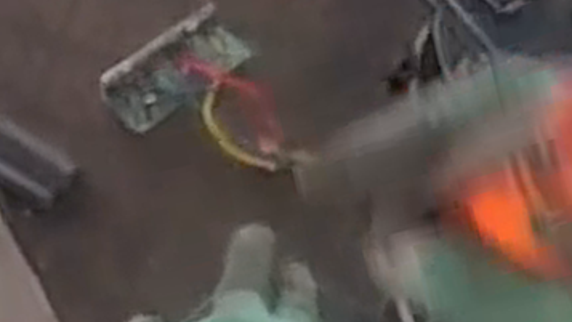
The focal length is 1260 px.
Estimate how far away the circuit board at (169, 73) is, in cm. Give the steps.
Edges: (112, 114), (233, 31)
Real size ≈ 8.3 cm
Size in pixels = √((233 − 112)² + (114 − 31)²) = 147 px
Depth = focal length × real size / size in pixels = 1260 × 8.3 / 147 = 71.1 cm
